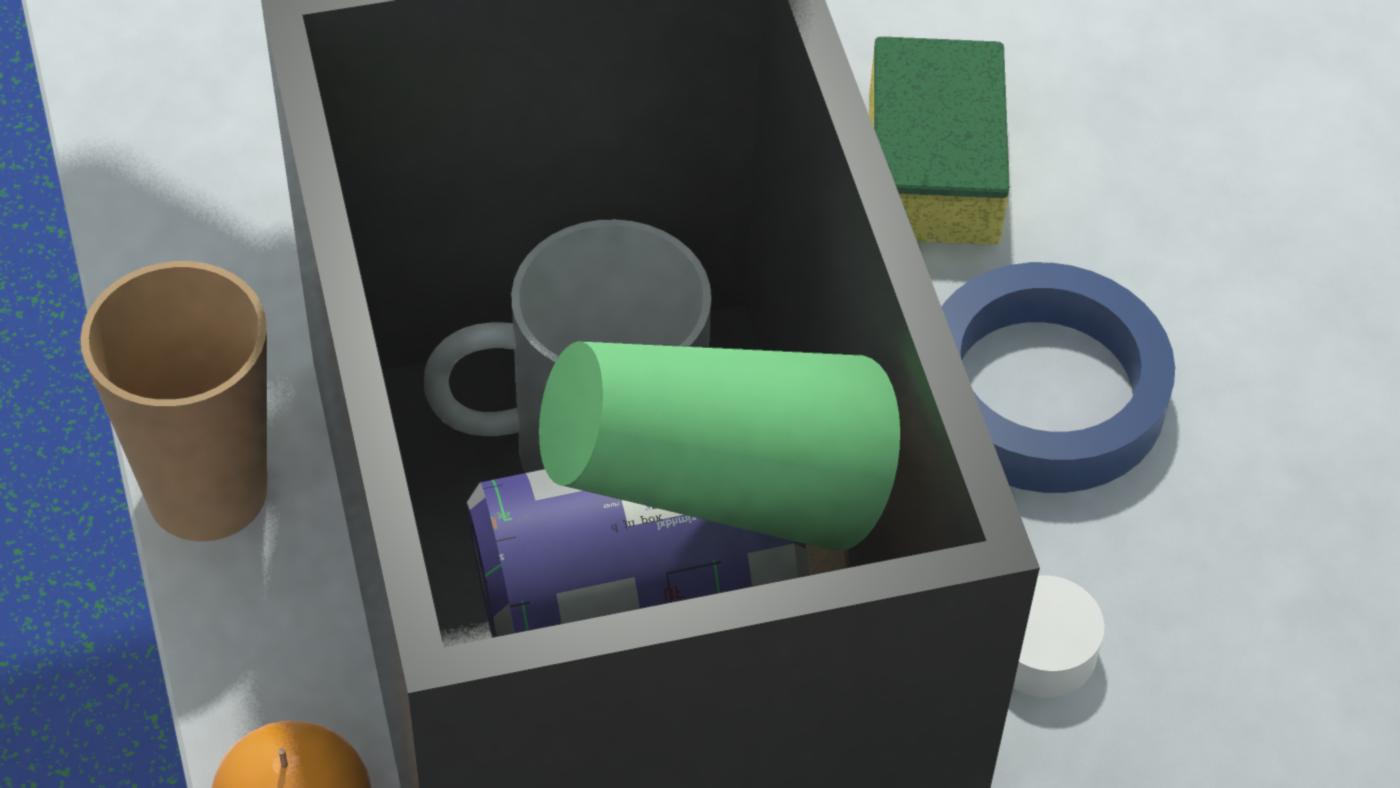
The cup near [180, 356] appears at a camera distance of 1112 mm.
A string stretched from the cup near [180, 356] to the point at [785, 109] would measure 265 mm.
The point at [1095, 674] sits 1101 mm from the camera.
